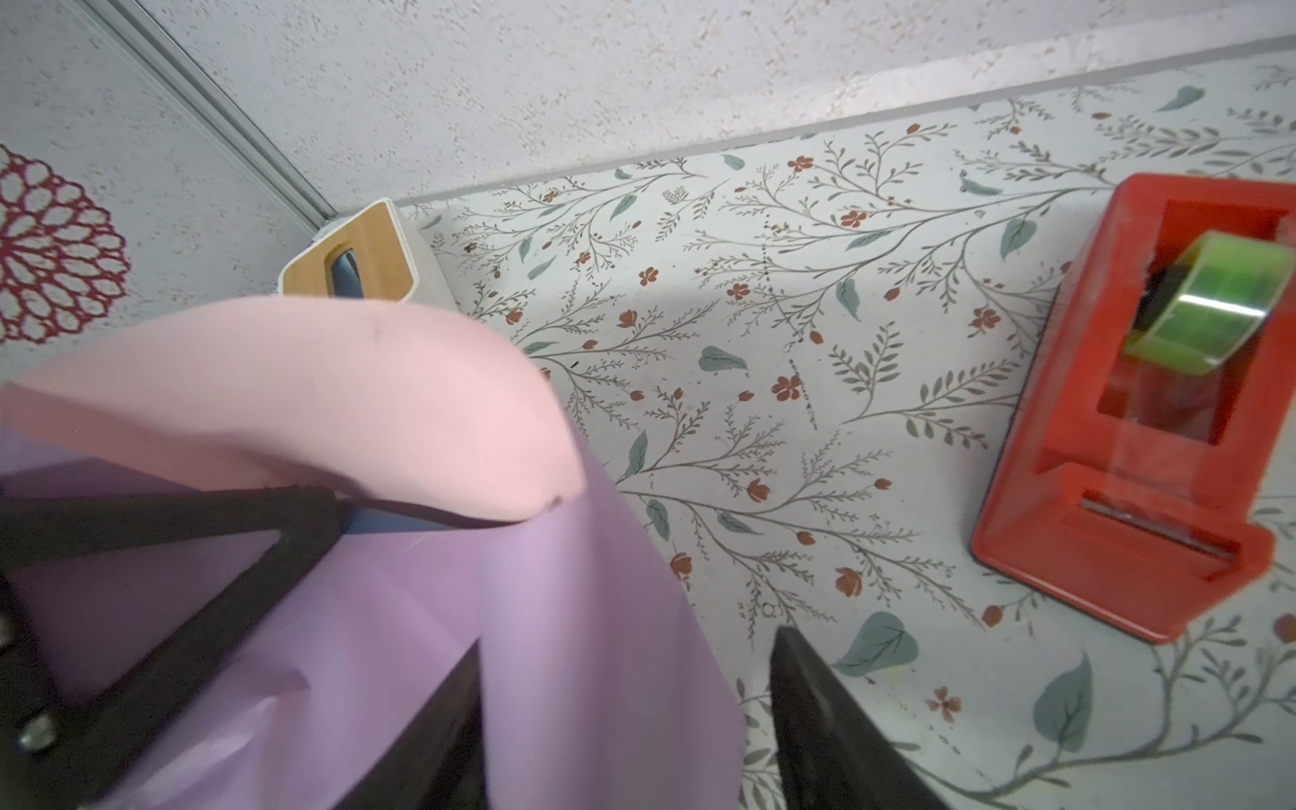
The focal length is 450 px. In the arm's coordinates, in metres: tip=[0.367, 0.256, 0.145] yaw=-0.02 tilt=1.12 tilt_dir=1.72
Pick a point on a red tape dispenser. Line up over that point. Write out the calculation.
Red tape dispenser: at (1163, 372)
Spot straight below the gripper: (745, 704)
Gap right in the image ≈ 0.170 m
Gap up in the image ≈ 0.089 m
Image right, in the arm's axes = (cos(yaw), sin(yaw)) = (cos(-0.02), sin(-0.02)) = (1.000, -0.020)
Image up, in the arm's axes = (-sin(yaw), cos(yaw)) = (0.020, 1.000)
Move = gap right × image right + gap up × image up = 0.170 × (1.000, -0.020) + 0.089 × (0.020, 1.000) = (0.172, 0.086) m
Goal = tip + move = (0.367, 0.256) + (0.172, 0.086) = (0.539, 0.342) m
Length of the move = √(0.172² + 0.086²) = 0.192 m
Lined up before the move (within 0.02 m)? 0.192 ≥ 0.02, so no
